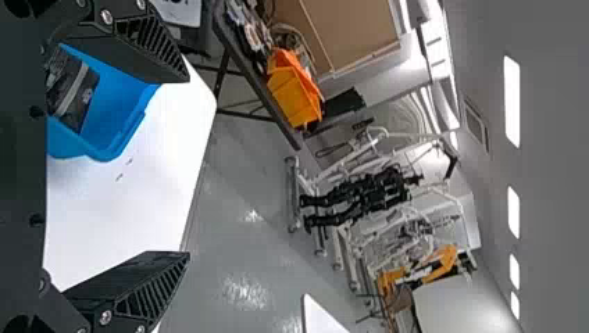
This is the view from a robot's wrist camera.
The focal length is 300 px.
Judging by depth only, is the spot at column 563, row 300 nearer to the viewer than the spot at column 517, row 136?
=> No
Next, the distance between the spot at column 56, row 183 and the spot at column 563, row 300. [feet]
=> 20.8
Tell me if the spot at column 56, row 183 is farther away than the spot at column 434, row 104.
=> No
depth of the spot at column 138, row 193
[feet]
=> 1.5
